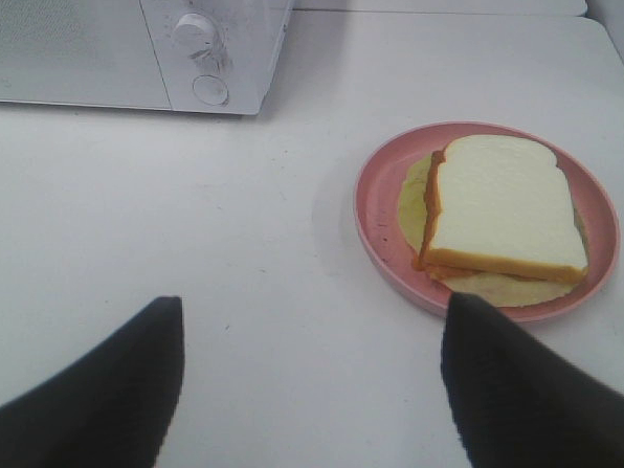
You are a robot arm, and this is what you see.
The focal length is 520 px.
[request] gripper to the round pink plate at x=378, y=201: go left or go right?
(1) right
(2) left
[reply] 1
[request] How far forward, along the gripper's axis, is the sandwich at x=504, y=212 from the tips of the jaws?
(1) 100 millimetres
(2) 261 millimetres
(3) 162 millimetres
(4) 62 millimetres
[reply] 2
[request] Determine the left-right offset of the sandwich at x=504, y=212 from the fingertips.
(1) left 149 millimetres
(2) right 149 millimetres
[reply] 2
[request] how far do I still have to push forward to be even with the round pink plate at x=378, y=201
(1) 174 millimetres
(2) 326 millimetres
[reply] 2
